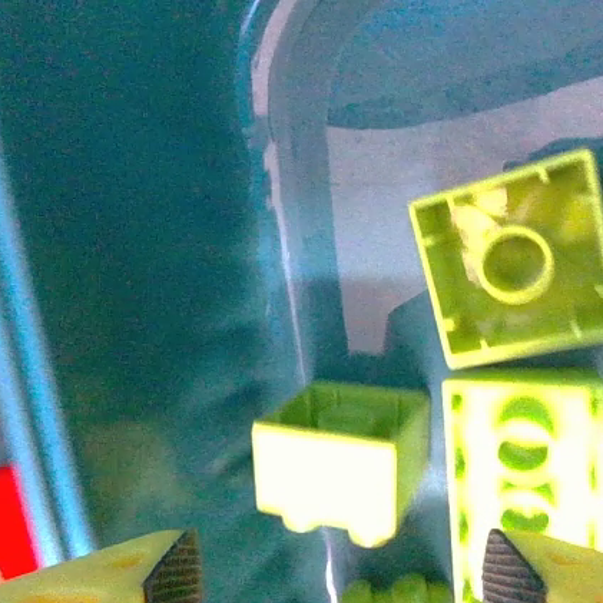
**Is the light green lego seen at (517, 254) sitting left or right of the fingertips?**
It's right for the light green lego seen at (517, 254).

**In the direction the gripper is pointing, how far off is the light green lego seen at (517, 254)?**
Roughly 3.6 centimetres ahead of the tips.

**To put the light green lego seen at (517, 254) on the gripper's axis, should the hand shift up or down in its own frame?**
In the gripper's own frame, the vertical direction toward the light green lego seen at (517, 254) is up.

